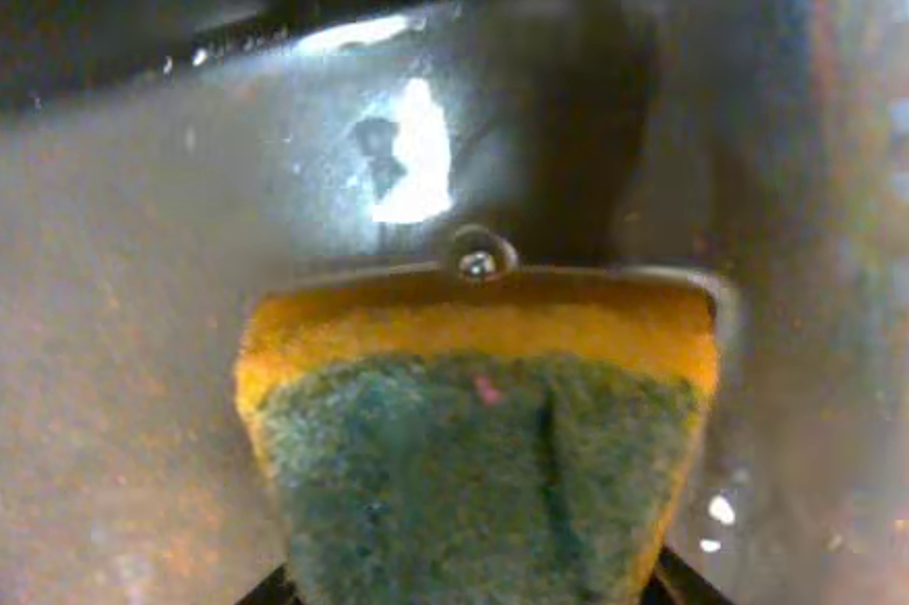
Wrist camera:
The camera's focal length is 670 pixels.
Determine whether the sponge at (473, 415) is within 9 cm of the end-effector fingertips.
Yes.
